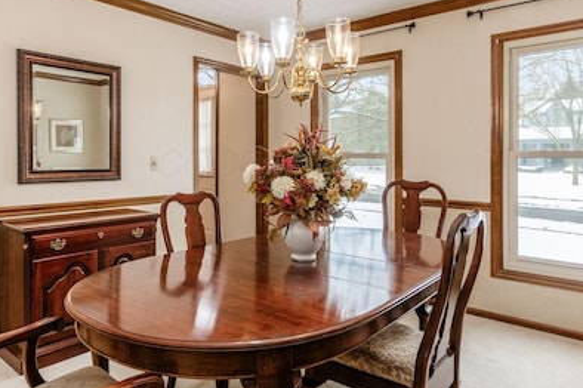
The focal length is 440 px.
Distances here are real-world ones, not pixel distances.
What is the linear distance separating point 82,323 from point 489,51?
349cm

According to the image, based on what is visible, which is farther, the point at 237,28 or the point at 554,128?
the point at 237,28

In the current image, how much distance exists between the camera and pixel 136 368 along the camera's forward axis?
125 centimetres

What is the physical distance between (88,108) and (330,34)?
79.7 inches

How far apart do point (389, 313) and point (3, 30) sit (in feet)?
9.52

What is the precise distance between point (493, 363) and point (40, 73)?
3516 millimetres

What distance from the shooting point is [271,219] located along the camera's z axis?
85.0 inches

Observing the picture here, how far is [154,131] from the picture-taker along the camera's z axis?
3.75m

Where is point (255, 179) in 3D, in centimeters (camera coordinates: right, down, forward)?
(-17, -7, 199)

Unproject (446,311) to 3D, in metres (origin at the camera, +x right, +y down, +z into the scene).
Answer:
(0.54, 0.41, 1.65)

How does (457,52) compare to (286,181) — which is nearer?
(286,181)

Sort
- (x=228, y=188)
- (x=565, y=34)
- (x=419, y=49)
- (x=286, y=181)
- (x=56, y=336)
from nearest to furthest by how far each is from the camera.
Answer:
(x=286, y=181) < (x=56, y=336) < (x=565, y=34) < (x=419, y=49) < (x=228, y=188)

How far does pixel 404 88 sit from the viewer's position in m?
4.03

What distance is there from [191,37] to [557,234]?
135 inches

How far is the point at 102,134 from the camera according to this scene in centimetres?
335

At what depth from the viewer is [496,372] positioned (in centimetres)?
279

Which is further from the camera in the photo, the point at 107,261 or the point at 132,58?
the point at 132,58

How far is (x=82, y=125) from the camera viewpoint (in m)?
3.21

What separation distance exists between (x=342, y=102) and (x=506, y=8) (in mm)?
1625

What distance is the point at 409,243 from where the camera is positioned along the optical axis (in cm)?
262

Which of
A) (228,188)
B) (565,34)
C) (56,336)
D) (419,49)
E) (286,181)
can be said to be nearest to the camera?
(286,181)

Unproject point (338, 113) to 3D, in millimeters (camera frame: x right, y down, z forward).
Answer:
(465, -841, 4572)

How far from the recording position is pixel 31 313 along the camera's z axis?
2.53m
